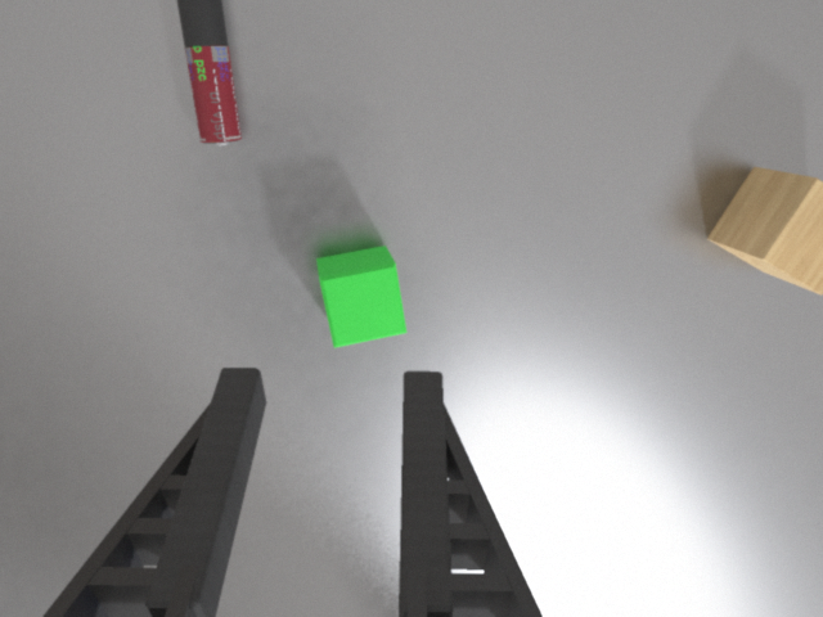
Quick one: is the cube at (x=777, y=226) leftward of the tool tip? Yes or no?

no

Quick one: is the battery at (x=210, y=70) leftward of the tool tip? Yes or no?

yes

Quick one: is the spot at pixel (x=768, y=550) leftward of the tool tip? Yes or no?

no

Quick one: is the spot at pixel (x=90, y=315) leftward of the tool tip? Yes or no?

yes

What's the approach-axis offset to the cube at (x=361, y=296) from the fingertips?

Approx. 115 millimeters.

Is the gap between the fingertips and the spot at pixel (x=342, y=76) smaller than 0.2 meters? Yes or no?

yes

